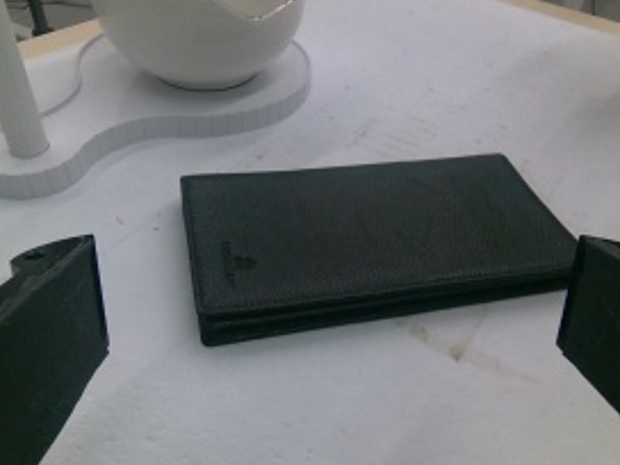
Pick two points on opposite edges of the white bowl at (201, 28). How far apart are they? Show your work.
Physical size ~ 11.5 cm
Opposite edges: (105, 31), (295, 31)
Size in pixels = 295 - 105 = 190 px
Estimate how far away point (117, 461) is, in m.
0.17
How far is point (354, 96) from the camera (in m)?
0.37
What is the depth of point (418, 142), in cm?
33.0
